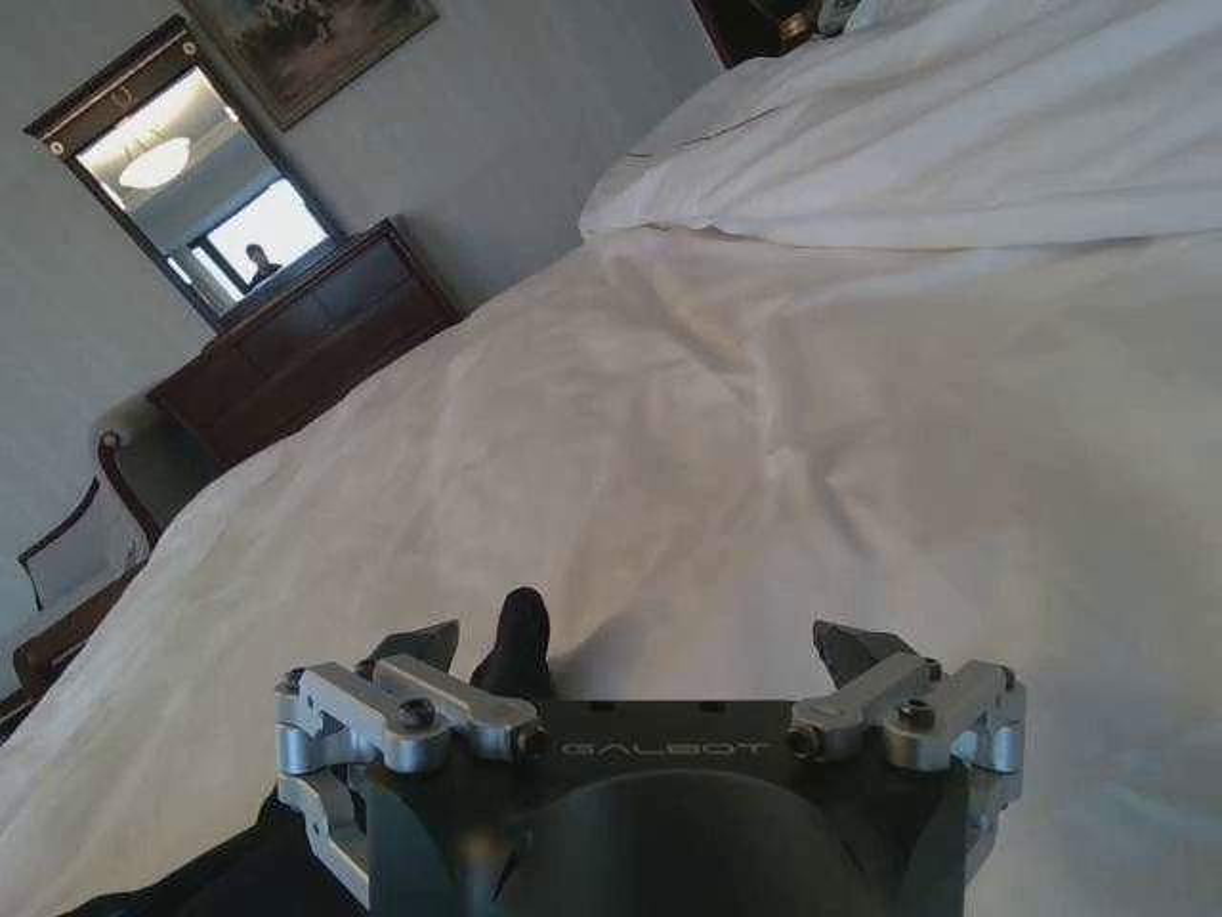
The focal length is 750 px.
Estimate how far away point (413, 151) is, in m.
3.176
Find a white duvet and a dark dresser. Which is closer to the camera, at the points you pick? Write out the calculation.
White duvet: pixel (722, 440), depth ≈ 47.2 cm
Dark dresser: pixel (363, 306), depth ≈ 290.8 cm
Depths: 47.2 < 290.8
Answer: white duvet
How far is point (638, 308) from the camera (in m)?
0.767
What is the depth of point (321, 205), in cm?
317.9
